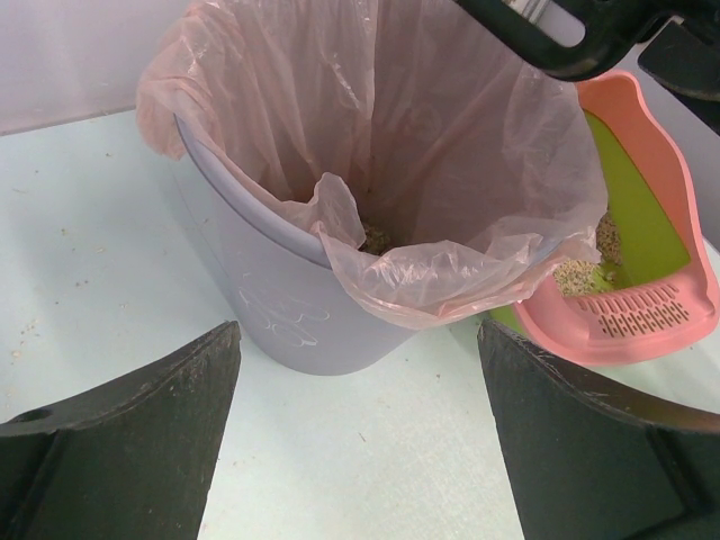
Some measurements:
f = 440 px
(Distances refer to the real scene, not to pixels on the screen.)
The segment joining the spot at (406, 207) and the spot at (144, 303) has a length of 0.270 meters.
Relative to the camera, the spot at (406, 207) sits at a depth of 0.431 meters.
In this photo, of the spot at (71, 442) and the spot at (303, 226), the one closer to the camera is the spot at (71, 442).
